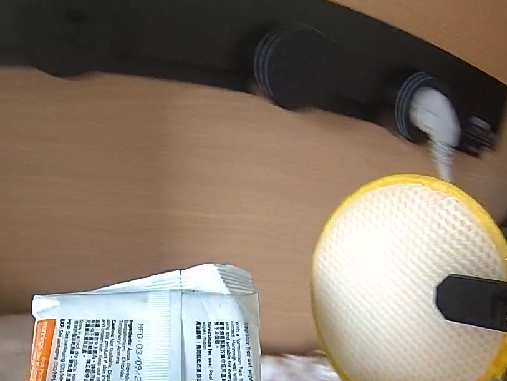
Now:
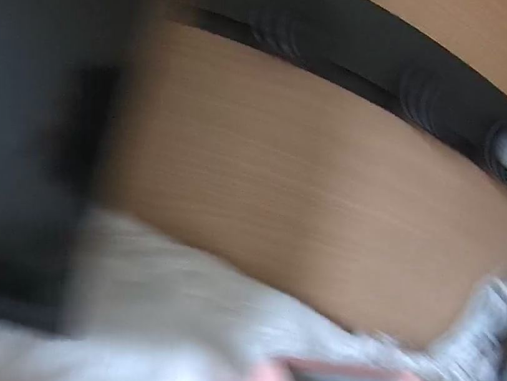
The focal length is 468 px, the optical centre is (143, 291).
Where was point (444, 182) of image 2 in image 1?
[336, 156]
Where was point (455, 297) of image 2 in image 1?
hidden
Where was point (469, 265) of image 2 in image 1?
hidden
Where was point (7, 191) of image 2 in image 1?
out of view
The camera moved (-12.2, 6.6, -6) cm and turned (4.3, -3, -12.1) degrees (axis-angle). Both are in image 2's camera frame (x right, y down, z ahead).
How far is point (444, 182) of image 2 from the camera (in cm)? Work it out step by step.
In image 1: (336, 156)
Lens distortion: too large to triangulate
Depth ≈ 40.2 cm
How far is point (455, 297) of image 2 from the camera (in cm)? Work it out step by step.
In image 1: hidden, so can't triangulate
Depth ≈ 47.7 cm
